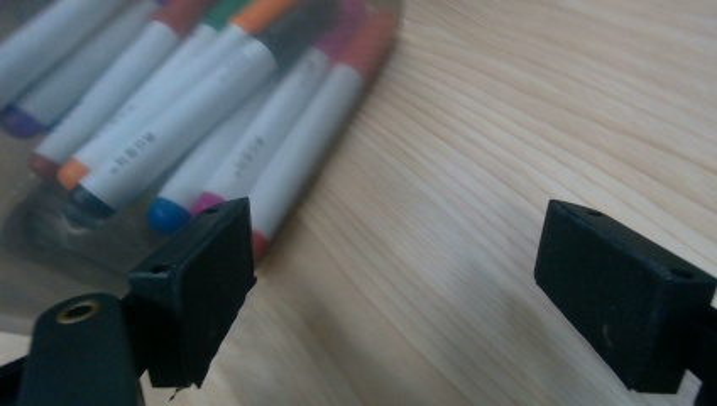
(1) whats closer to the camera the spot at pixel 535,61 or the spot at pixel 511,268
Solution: the spot at pixel 511,268
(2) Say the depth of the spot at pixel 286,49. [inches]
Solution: 6.7 inches
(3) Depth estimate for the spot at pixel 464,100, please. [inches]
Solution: 6.4 inches
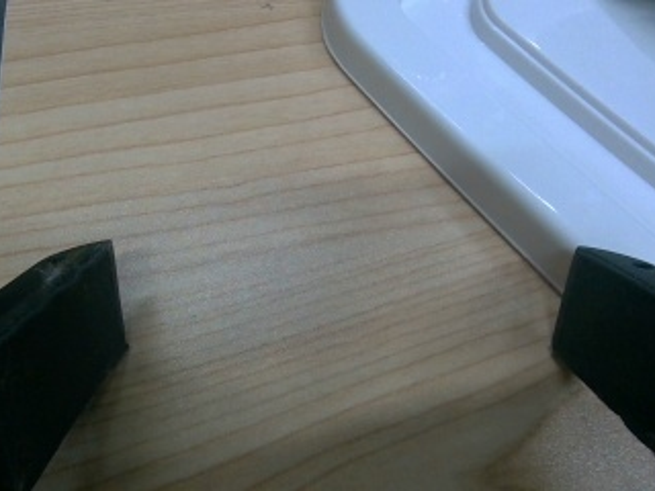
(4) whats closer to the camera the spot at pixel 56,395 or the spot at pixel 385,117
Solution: the spot at pixel 56,395
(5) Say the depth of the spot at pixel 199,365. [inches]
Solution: 3.8 inches
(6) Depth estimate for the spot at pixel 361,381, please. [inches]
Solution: 3.8 inches
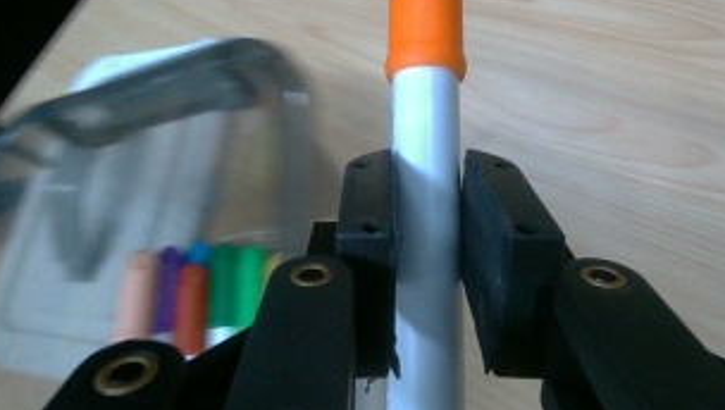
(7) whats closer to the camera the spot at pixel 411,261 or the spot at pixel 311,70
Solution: the spot at pixel 411,261
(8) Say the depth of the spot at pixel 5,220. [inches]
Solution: 16.3 inches
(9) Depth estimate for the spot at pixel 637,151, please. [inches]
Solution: 9.4 inches
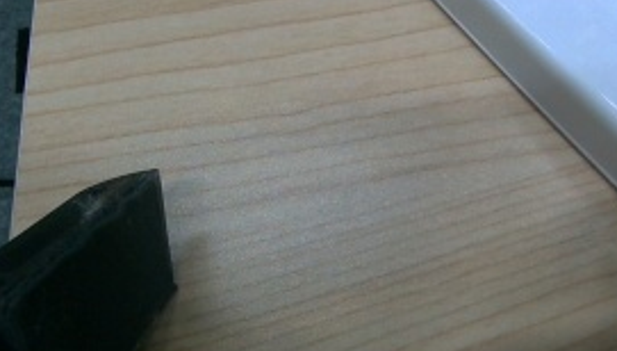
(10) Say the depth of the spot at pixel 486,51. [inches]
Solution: 4.6 inches
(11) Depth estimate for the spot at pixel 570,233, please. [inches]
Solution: 3.9 inches
